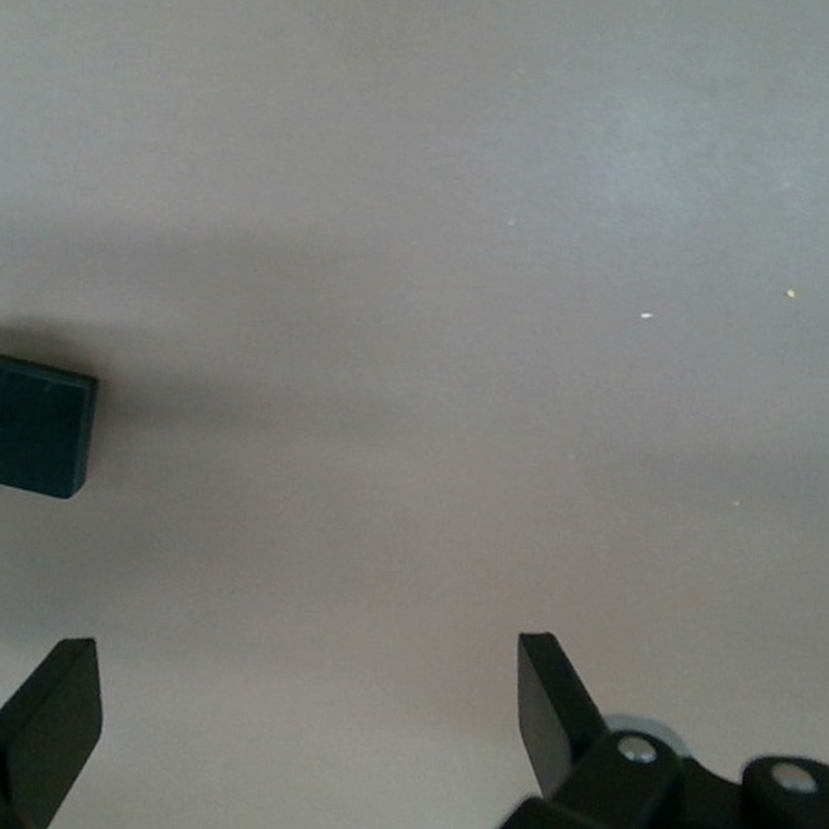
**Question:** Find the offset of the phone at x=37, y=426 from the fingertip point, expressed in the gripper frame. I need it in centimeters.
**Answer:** 18.9 centimeters to the left, 0.3 centimeters up, 29.2 centimeters forward

